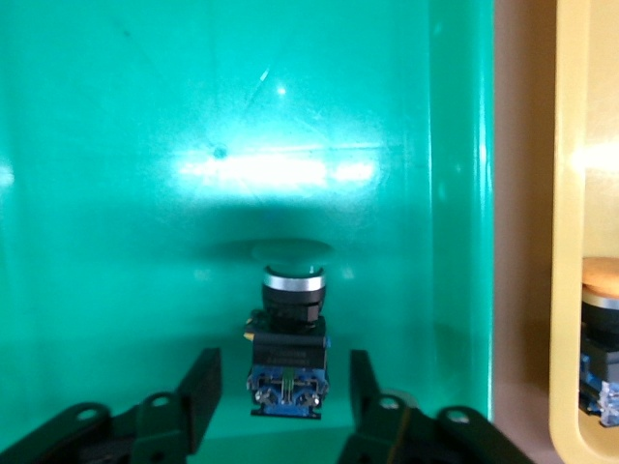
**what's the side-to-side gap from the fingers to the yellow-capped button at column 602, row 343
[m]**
0.156 m right

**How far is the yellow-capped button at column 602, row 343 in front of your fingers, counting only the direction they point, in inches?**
0.8 in

